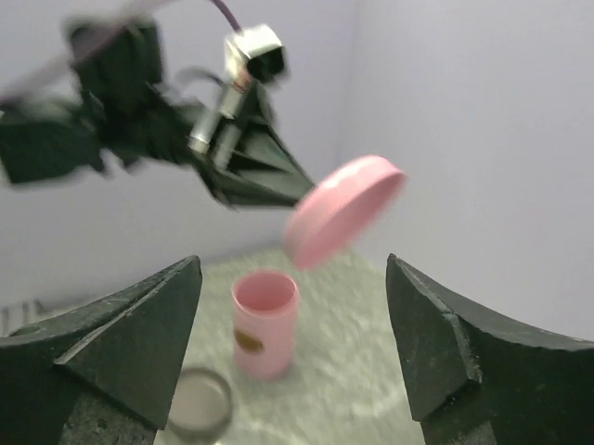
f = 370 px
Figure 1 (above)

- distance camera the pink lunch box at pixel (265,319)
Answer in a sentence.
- As far as I can tell, the pink lunch box at pixel (265,319) is 54.5 centimeters from the camera.
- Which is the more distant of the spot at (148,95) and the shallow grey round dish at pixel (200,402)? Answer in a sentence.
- Between the shallow grey round dish at pixel (200,402) and the spot at (148,95), the one that lies farther from the camera is the shallow grey round dish at pixel (200,402).
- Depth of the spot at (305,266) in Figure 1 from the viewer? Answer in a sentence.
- The camera sees the spot at (305,266) in Figure 1 at a depth of 26.5 centimeters.
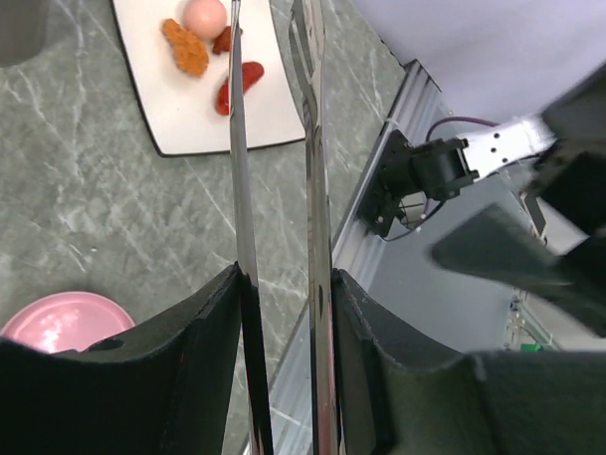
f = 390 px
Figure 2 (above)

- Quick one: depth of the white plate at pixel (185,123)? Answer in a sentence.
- The distance between the lens and the white plate at pixel (185,123) is 44.5 centimeters.
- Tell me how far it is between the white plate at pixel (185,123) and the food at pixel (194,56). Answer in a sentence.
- distance from the white plate at pixel (185,123) to the food at pixel (194,56) is roughly 7.5 centimeters
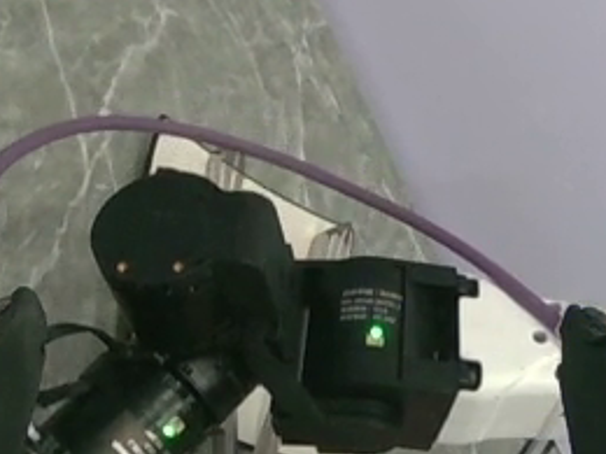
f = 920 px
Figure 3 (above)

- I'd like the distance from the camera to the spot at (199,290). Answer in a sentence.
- Relative to the camera, the spot at (199,290) sits at a depth of 34.4 centimeters.
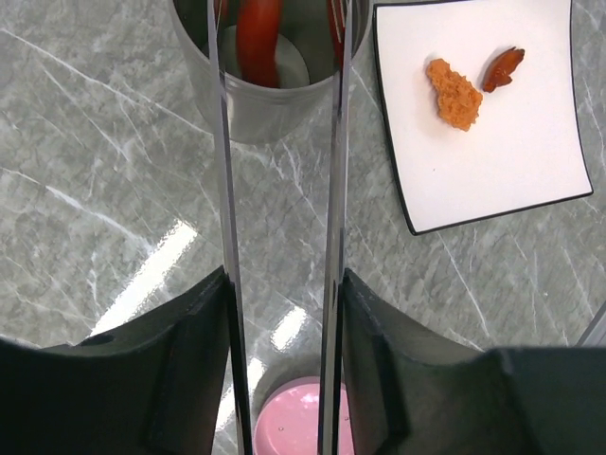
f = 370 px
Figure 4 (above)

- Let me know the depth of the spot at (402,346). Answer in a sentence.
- Along the camera's viewing axis, the spot at (402,346) is 7.3 centimeters out.
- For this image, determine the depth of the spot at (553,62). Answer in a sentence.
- The spot at (553,62) has a depth from the camera of 38.0 centimeters.
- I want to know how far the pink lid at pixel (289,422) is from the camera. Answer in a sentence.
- From the viewpoint of this photo, the pink lid at pixel (289,422) is 35.5 centimeters away.
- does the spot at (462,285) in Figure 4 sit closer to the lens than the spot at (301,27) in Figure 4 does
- no
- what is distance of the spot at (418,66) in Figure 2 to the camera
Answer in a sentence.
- In camera coordinates, the spot at (418,66) in Figure 2 has a depth of 78.4 centimeters.
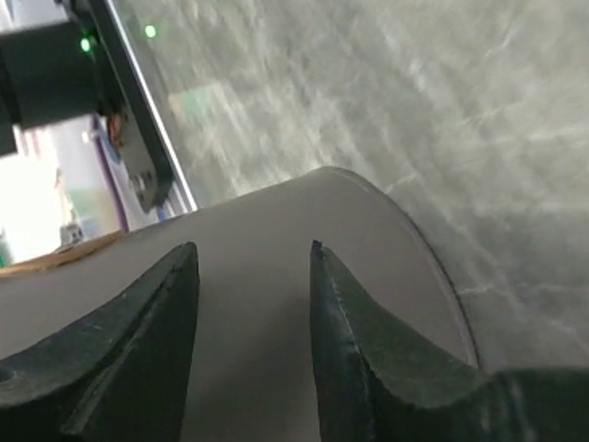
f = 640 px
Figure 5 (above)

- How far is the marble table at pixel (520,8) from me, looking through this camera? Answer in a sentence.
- From the lens, the marble table at pixel (520,8) is about 12.1 centimeters away.
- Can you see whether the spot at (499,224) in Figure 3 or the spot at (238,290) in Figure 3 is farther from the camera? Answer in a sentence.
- Between the spot at (499,224) in Figure 3 and the spot at (238,290) in Figure 3, the greater distance from the camera belongs to the spot at (499,224) in Figure 3.
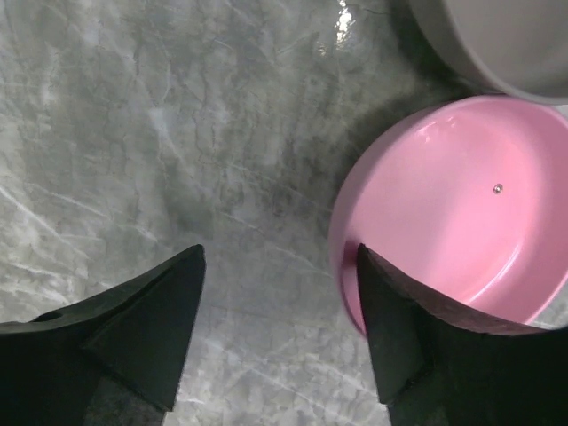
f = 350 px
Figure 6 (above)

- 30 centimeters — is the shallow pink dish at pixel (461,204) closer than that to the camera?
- yes
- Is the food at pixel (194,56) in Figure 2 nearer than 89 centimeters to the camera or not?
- yes
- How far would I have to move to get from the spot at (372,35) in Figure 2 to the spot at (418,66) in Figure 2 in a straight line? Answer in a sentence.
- The segment joining the spot at (372,35) in Figure 2 and the spot at (418,66) in Figure 2 has a length of 13.2 centimeters.
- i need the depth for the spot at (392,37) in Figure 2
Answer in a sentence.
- The distance from the camera to the spot at (392,37) in Figure 2 is 76.3 centimeters.
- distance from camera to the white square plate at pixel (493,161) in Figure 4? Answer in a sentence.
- From the lens, the white square plate at pixel (493,161) in Figure 4 is about 37.4 centimeters away.
